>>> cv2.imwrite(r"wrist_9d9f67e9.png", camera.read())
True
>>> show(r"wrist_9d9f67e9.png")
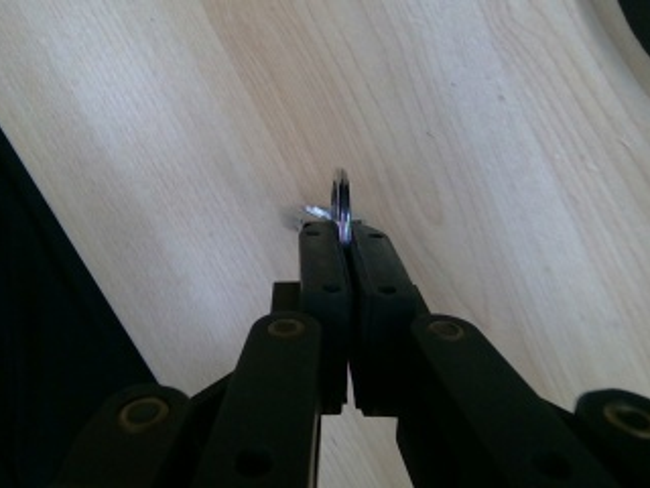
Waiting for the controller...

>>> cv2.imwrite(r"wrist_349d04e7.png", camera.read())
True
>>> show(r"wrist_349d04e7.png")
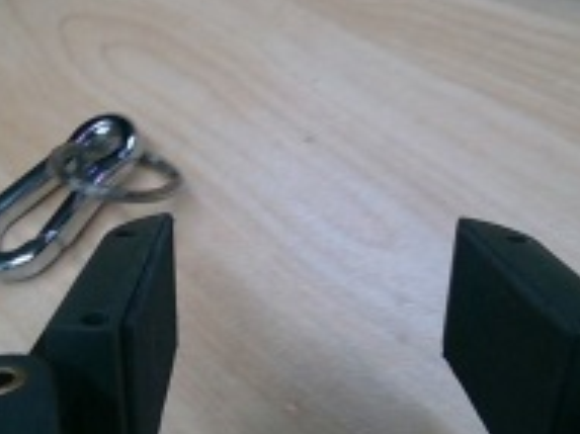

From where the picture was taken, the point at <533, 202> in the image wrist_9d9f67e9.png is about 17.8 cm away.
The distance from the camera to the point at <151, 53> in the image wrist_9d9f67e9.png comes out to 16.3 cm.
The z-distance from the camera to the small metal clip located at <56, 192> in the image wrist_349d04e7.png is 15.8 cm.
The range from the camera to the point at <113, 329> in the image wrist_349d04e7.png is 7.0 cm.
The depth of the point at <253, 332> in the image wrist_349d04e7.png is 13.2 cm.
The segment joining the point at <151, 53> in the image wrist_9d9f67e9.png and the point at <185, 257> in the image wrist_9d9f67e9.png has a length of 7.9 cm.
